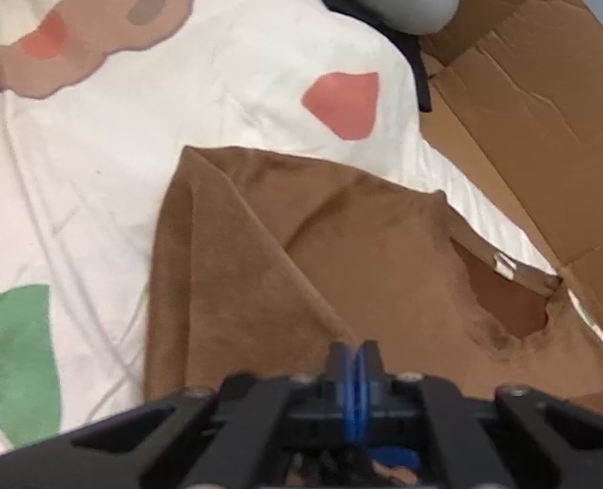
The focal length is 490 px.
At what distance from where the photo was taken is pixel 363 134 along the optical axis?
34.5cm

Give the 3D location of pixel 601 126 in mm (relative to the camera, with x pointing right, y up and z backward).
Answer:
(326, 131, -451)

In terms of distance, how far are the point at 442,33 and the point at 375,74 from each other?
9.16 inches

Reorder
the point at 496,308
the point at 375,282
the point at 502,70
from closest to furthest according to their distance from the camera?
the point at 375,282 → the point at 496,308 → the point at 502,70

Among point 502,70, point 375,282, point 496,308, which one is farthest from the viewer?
point 502,70

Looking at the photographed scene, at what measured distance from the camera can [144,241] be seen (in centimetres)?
24.2

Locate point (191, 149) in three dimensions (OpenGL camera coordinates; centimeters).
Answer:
(-6.1, 5.1, -25.8)

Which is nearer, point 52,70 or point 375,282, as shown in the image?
point 52,70

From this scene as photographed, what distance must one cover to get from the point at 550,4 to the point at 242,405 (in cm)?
51.3

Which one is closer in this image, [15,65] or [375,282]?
[15,65]

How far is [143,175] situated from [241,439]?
206 mm

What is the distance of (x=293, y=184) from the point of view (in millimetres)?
291

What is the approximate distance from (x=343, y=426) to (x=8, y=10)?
1.005 feet

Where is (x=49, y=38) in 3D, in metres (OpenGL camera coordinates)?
(-0.159, 0.127, -0.255)

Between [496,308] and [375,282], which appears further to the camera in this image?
[496,308]

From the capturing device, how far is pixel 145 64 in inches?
10.68

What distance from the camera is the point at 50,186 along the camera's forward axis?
0.22m

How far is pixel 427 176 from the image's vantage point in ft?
1.33

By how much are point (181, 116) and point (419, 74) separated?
275 millimetres

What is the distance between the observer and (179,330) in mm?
224

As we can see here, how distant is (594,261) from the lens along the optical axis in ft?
1.73

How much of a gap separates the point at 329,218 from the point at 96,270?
0.488 feet

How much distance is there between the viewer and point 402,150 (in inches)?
15.21
